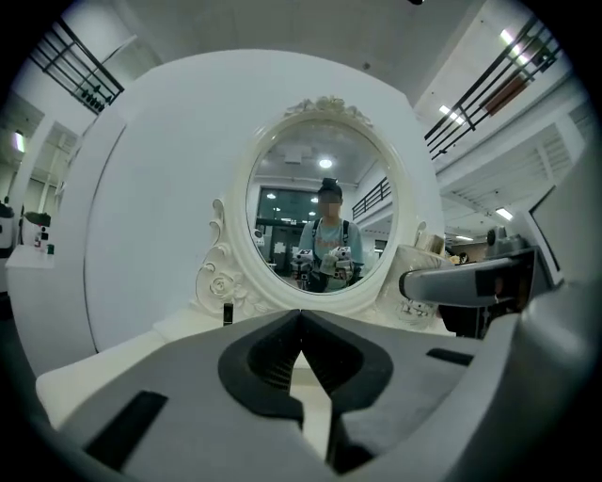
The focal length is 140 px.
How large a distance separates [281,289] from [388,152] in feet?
1.704

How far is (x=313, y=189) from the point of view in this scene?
1.296 feet

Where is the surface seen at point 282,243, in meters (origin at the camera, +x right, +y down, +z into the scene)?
(-0.047, 0.006, 0.374)

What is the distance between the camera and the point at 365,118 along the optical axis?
37.2 cm

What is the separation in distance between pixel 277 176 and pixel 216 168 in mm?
190

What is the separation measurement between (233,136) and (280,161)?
18.8 centimetres

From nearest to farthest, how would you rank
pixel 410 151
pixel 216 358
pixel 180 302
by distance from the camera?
pixel 216 358
pixel 180 302
pixel 410 151

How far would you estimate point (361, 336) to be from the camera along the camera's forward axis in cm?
6.3

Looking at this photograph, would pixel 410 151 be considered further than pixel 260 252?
Yes

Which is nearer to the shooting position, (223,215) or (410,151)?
(223,215)

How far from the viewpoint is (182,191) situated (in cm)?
36.1

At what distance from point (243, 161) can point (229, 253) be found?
261mm

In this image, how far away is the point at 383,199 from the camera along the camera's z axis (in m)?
0.396

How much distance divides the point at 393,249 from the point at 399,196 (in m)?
0.172

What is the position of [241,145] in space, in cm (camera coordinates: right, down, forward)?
(-18.0, -29.2, 36.9)

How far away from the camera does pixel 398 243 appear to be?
0.356 meters

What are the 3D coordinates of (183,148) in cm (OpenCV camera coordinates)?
(-41.9, -33.5, 37.2)

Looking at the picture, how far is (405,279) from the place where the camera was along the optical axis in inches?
4.23

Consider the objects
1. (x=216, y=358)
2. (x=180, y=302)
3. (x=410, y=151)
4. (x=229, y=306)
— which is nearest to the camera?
(x=216, y=358)

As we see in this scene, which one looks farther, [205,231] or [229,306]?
[205,231]

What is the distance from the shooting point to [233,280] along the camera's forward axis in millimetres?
328

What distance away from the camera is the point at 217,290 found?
31.0 cm

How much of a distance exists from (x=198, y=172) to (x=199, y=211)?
0.135 m
